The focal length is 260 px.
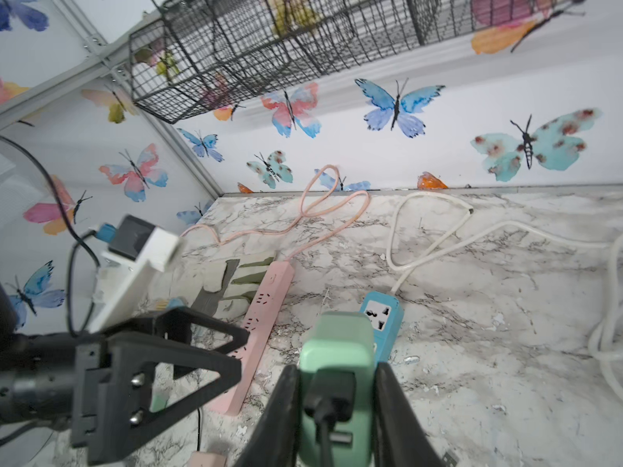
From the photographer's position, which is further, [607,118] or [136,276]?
[607,118]

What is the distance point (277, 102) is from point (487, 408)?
1.836 ft

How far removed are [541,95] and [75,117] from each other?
88.2 cm

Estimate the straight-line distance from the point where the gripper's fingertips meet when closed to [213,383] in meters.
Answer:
0.123

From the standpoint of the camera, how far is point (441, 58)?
1.161ft

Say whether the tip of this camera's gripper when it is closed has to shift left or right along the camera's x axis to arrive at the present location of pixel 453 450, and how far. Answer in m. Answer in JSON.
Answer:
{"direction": "right", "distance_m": 0.134}

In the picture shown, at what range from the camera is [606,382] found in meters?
0.231

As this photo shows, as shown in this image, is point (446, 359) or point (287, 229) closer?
point (446, 359)

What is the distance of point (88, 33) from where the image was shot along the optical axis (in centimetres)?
60.1

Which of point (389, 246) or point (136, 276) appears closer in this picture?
point (136, 276)

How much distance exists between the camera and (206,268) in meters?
0.609

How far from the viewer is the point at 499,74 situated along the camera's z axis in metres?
0.335

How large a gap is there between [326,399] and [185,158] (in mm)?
850

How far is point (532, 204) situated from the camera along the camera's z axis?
37.5 cm

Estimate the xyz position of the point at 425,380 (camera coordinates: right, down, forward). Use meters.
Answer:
(0.133, 0.160, 0.297)

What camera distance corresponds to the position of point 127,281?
208mm

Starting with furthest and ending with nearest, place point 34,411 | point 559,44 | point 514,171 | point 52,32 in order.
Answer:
point 52,32 → point 514,171 → point 559,44 → point 34,411

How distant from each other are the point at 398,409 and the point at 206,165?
2.787ft

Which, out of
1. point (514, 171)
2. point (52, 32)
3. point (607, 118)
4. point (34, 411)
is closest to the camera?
point (34, 411)

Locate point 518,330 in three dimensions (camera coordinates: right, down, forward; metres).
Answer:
(0.239, 0.105, 0.286)

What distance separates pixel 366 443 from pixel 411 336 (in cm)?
30.7

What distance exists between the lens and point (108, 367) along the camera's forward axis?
18.0 cm

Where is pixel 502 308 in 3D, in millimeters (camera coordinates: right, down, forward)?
(236, 87, 307)

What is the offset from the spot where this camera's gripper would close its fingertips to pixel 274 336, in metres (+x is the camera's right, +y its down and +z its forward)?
(-0.064, 0.103, 0.330)

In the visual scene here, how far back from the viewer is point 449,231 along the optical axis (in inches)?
16.04

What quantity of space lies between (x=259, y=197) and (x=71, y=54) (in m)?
0.478

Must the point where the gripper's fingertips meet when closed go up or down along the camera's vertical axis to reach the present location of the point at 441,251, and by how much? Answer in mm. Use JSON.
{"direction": "up", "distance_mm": 24}
